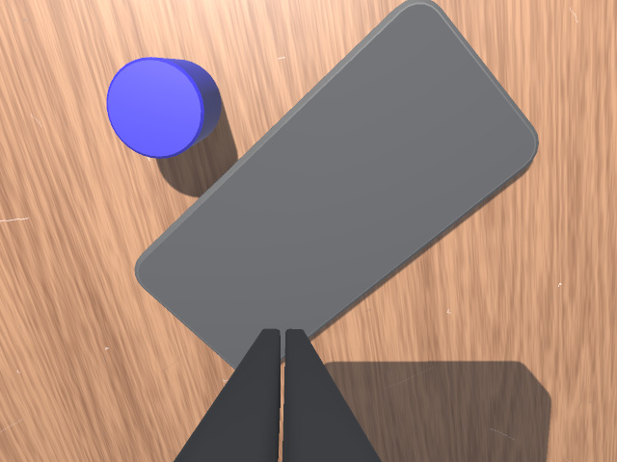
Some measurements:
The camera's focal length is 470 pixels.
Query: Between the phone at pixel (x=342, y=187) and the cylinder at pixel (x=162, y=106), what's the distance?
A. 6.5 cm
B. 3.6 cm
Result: A
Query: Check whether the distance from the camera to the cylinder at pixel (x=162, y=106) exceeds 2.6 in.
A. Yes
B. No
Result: A
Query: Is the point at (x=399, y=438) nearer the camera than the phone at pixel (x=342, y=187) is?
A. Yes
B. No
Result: B
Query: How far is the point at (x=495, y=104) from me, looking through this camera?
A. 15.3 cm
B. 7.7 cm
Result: A
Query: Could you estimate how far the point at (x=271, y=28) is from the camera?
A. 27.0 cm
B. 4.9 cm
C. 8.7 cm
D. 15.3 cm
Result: D
